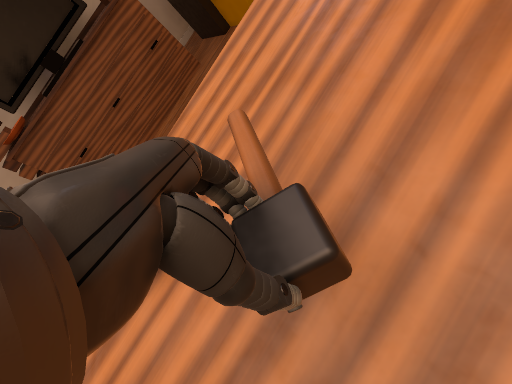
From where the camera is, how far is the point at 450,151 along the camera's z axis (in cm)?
20.8

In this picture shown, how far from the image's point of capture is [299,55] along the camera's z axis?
1.270ft

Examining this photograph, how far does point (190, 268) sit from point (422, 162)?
0.220m

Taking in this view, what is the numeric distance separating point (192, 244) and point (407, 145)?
22.9cm

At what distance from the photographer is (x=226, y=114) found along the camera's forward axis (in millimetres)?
446

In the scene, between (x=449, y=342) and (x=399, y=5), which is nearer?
(x=449, y=342)

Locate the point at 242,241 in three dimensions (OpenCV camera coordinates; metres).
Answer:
(-0.008, 0.030, 0.151)

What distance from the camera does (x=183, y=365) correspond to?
11.09 inches

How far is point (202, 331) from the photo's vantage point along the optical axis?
285mm

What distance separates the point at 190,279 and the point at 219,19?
10.038 feet

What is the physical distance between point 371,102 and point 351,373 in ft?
0.830

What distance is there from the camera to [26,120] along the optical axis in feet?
7.478

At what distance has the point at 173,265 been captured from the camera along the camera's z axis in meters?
0.077

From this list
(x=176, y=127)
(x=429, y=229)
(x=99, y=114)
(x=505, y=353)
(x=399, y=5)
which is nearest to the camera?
(x=505, y=353)

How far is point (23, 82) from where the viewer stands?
2079 mm

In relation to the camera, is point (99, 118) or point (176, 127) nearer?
point (176, 127)

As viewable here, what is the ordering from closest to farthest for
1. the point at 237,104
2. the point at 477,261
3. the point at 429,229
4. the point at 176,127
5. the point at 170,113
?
the point at 477,261
the point at 429,229
the point at 237,104
the point at 176,127
the point at 170,113

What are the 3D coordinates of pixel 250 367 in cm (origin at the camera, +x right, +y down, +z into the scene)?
(-0.5, 16.3, 23.5)

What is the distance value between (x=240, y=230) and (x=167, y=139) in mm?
74

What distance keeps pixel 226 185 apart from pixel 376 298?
0.149 m

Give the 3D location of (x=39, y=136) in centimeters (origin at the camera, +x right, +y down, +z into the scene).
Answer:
(-180.2, -46.2, 210.5)

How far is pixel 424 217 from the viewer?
0.656 ft

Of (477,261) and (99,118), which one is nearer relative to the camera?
(477,261)
